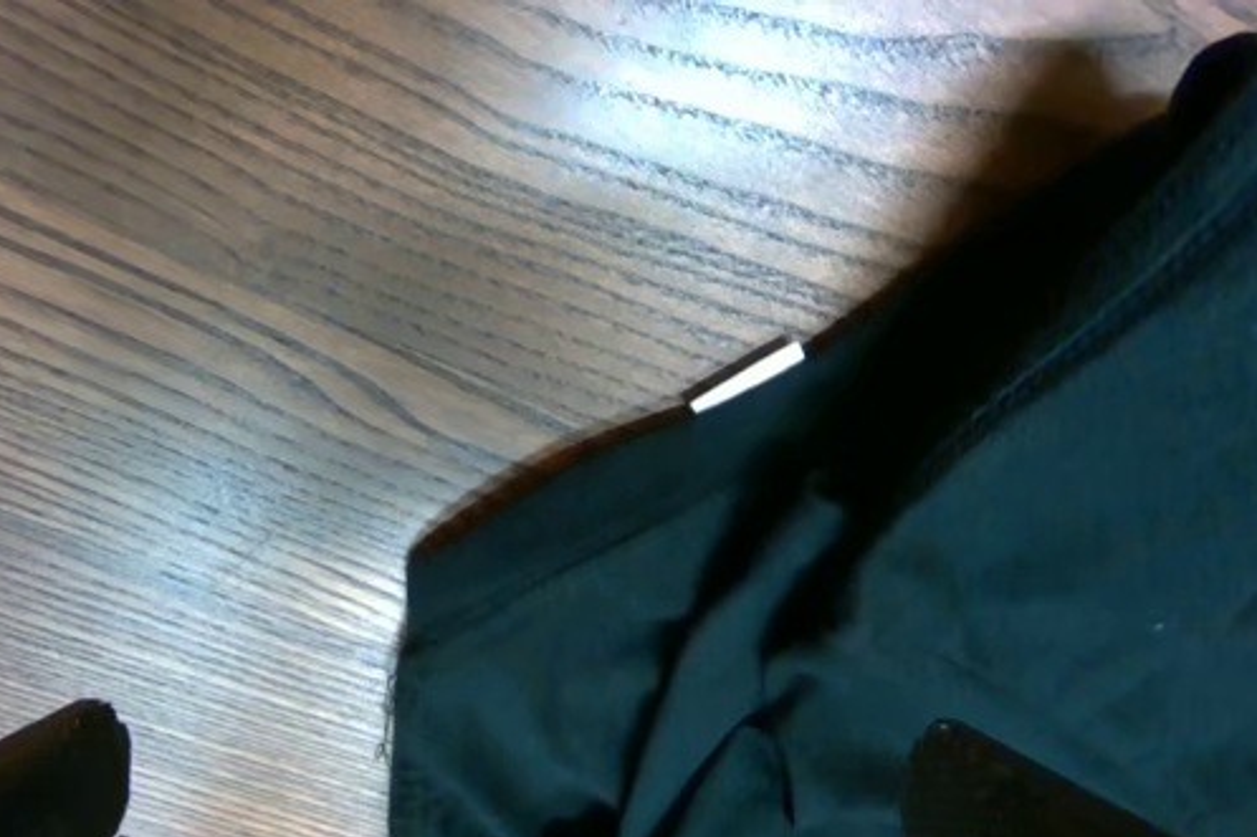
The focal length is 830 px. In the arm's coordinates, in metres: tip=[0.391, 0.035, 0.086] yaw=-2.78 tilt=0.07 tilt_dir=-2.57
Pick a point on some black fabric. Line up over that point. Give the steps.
Black fabric: pixel (982, 529)
Where the gripper would land: (488, 429)
Gap right in the image ≈ 0.111 m
Gap up in the image ≈ -0.021 m
Image right, in the arm's axes = (cos(yaw), sin(yaw)) = (cos(-2.78), sin(-2.78)) = (-0.935, -0.354)
Image up, in the arm's axes = (-sin(yaw), cos(yaw)) = (0.354, -0.935)
Move = gap right × image right + gap up × image up = 0.111 × (-0.935, -0.354) + (-0.021) × (0.354, -0.935) = (-0.111, -0.020) m
Target = tip + move = (0.391, 0.035) + (-0.111, -0.020) = (0.280, 0.015) m
Length of the move = √((-0.111)² + (-0.020)²) = 0.113 m
Already lined up (within 0.02 m)? 0.113 ≥ 0.02, so no
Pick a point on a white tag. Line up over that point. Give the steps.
White tag: pixel (790, 352)
Where the gripper would land: (488, 429)
Gap right in the image ≈ 0.064 m
Gap up in the image ≈ 0.017 m
Image right, in the arm's axes = (cos(yaw), sin(yaw)) = (cos(-2.78), sin(-2.78)) = (-0.935, -0.354)
Image up, in the arm's axes = (-sin(yaw), cos(yaw)) = (0.354, -0.935)
Move = gap right × image right + gap up × image up = 0.064 × (-0.935, -0.354) + 0.017 × (0.354, -0.935) = (-0.054, -0.039) m
Target = tip + move = (0.391, 0.035) + (-0.054, -0.039) = (0.337, -0.004) m
Length of the move = √((-0.054)² + (-0.039)²) = 0.067 m
Already lined up (within 0.02 m)? 0.067 ≥ 0.02, so no
